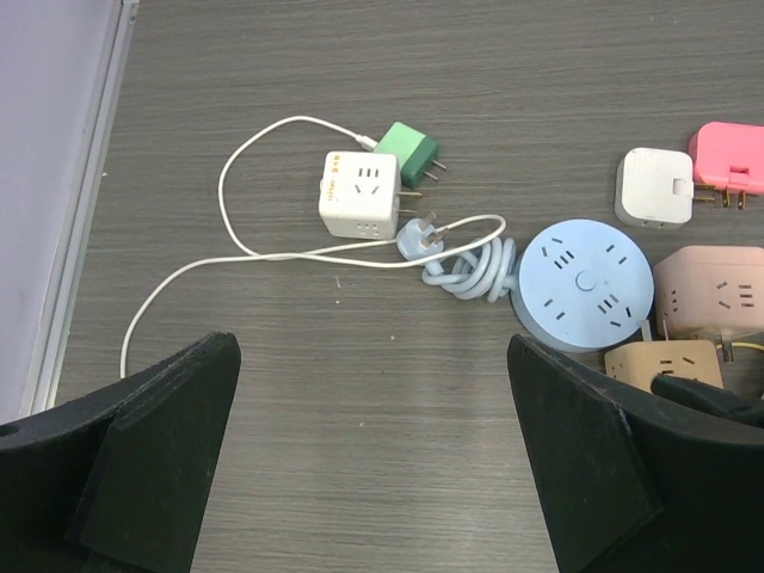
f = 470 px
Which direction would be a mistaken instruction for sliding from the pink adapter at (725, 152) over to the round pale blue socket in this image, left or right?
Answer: right
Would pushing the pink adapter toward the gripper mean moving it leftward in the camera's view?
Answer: yes
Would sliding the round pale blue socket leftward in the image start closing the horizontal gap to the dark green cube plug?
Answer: yes
